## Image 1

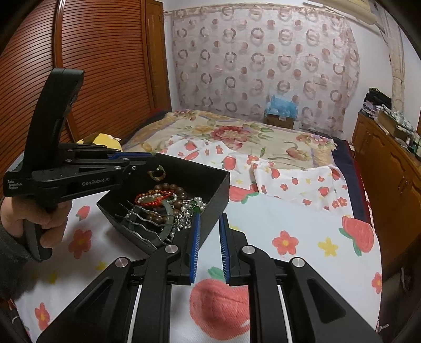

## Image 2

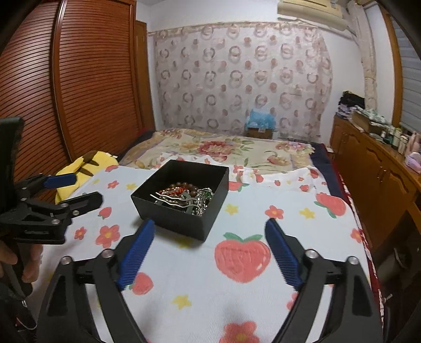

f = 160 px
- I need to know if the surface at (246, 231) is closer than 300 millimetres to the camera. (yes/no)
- yes
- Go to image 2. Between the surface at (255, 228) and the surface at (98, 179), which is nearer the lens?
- the surface at (255, 228)
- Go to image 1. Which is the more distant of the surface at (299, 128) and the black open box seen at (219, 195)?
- The surface at (299, 128) is more distant.
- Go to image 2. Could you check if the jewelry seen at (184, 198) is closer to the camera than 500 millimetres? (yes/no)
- yes
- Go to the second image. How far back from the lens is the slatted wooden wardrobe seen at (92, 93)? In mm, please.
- Somewhere near 726 millimetres.
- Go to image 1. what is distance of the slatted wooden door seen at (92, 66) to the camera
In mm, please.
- Around 586 millimetres.
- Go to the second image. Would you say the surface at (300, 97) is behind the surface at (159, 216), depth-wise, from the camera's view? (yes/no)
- yes
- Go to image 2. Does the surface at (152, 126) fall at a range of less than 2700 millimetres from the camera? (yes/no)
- yes
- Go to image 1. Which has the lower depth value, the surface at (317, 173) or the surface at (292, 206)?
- Should be the surface at (292, 206).
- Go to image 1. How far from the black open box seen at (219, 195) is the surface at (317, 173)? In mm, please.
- About 682 millimetres.
